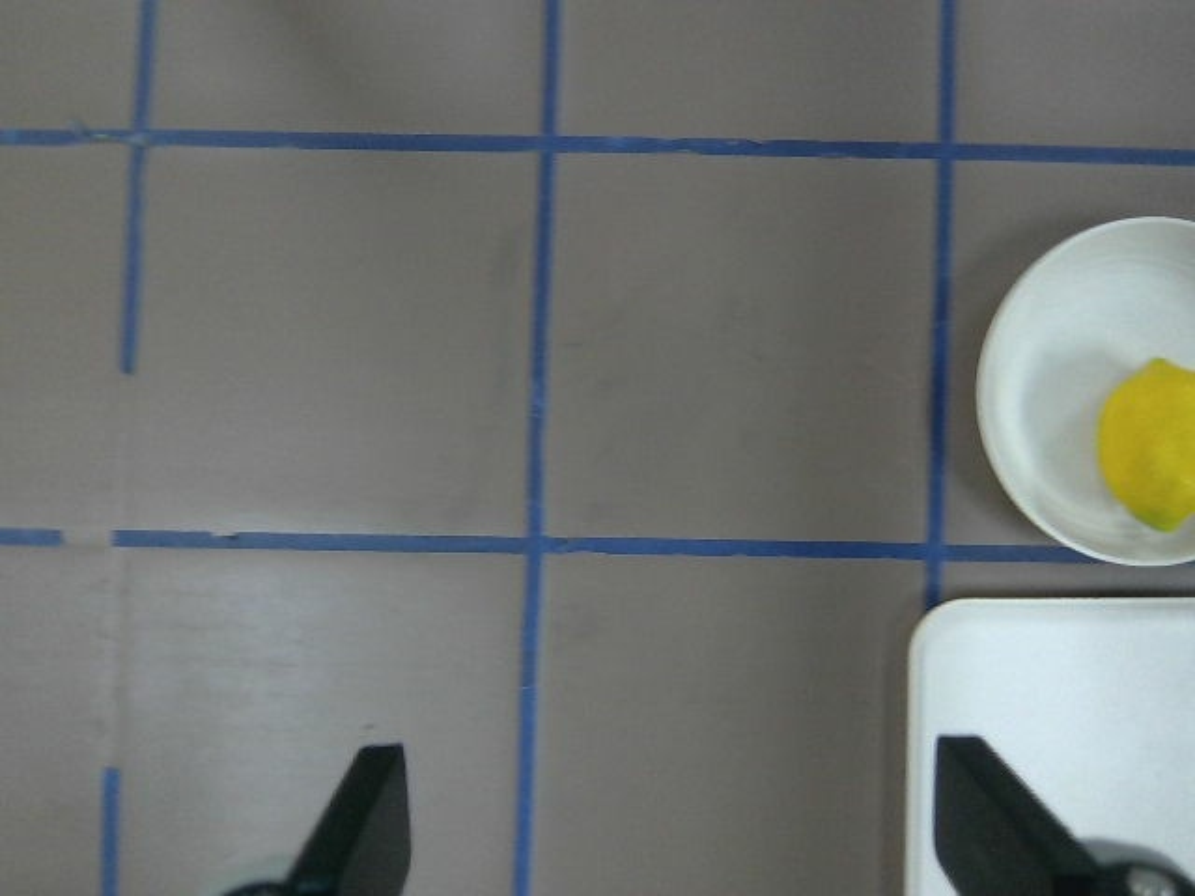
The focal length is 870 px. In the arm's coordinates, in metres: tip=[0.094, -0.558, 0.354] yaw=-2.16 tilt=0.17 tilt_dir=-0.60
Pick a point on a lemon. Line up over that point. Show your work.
Lemon: at (1147, 420)
Going straight down, the gripper lands at: (624, 583)
Error right in the picture ~ 0.282 m
Error up in the picture ~ 0.086 m
Picture right, in the arm's axes = (cos(yaw), sin(yaw)) = (cos(-2.16), sin(-2.16)) = (-0.556, -0.831)
Picture up, in the arm's axes = (-sin(yaw), cos(yaw)) = (0.831, -0.556)
Move = error right * picture right + error up * picture up = 0.282 * (-0.556, -0.831) + 0.086 * (0.831, -0.556) = (-0.085, -0.282) m
Goal = tip + move = (0.094, -0.558) + (-0.085, -0.282) = (0.009, -0.840) m
Distance to move = sqrt((-0.085)**2 + (-0.282)**2) = 0.295 m
Lined up to begin with (within 0.02 m)? 0.295 >= 0.02, so no
